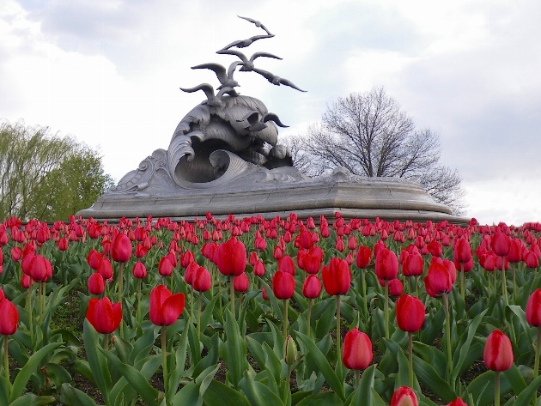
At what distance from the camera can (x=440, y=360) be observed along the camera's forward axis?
2.84 meters

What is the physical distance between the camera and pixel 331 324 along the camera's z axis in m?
3.49

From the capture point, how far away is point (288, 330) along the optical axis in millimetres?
3230

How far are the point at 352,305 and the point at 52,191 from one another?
30191 millimetres

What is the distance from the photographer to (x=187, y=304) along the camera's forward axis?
413 centimetres

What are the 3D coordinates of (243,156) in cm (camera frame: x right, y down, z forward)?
(-92, -156, 2105)

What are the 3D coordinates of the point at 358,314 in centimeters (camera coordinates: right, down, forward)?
(50, 64, 353)

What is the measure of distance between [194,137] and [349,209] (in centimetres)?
701

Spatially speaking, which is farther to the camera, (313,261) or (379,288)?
(379,288)

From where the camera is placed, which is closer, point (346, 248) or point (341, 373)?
point (341, 373)

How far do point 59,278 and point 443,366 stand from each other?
12.9 feet

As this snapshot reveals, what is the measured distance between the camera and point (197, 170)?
2052 cm

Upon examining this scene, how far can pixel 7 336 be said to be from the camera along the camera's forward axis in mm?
2441

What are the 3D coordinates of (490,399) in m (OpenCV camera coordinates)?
(0.86, 0.77, 2.42)

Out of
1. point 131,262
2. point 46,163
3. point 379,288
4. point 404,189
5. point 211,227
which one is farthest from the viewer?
point 46,163

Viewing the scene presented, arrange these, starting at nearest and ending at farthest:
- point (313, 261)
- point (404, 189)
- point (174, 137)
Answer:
point (313, 261)
point (404, 189)
point (174, 137)

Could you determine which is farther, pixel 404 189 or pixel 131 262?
pixel 404 189

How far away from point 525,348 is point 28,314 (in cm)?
254

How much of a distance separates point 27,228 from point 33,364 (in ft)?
16.4

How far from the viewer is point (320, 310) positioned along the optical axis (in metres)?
3.57

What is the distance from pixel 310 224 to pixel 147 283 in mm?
2284

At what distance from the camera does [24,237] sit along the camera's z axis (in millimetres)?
5859

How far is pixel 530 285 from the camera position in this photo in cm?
393
